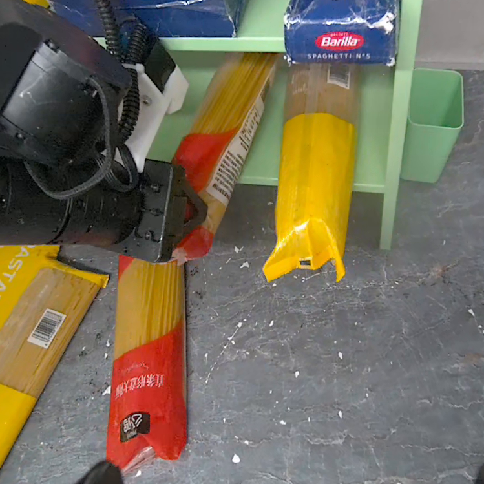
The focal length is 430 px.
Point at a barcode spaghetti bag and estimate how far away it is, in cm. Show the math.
Position in the image: (212, 153)
Edge pixels: (182, 140), (243, 164)
Size in pixels = √((243 - 182)² + (164 - 140)²) = 66 px
Real size ≈ 5.9 cm
Distance = focal length × real size / size in pixels = 430 × 5.9 / 66 = 38.4 cm
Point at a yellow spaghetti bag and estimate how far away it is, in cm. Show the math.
Position in the image: (320, 105)
Edge pixels: (280, 170), (352, 176)
Size in pixels = √((352 - 280)² + (176 - 170)²) = 72 px
Real size ≈ 6.7 cm
Distance = focal length × real size / size in pixels = 430 × 6.7 / 72 = 40.0 cm
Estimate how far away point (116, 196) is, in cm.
27.7
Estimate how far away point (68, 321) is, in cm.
50.1
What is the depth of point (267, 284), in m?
0.52
